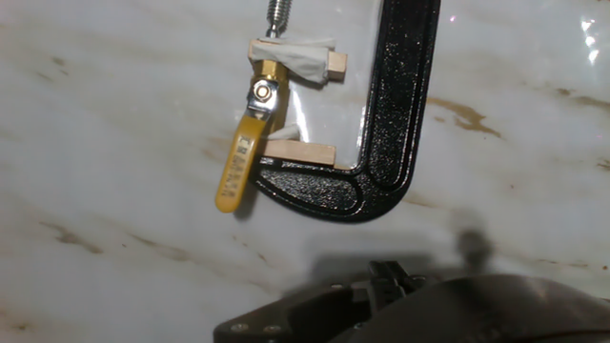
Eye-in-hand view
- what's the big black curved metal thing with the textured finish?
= a C-clamp
- The marble table at (113,95) vs the yellow lever at (242,156): is the first one nearer the camera?
= Nope
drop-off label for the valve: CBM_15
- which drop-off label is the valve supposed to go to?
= CBM_15
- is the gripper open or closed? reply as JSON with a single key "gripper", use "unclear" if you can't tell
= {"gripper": "unclear"}
- What's the range from the camera to the surface at (403,253), in metres?
= 0.353
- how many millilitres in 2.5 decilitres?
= 250 mL
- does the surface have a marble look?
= Yes, it's white with brownish marble veining.
- In this picture, how far from the camera is the surface at (24,77), in metres?
= 0.356
- Guess how far the black C-clamp at (396,113) is from the lens. Measure in metres.
= 0.342
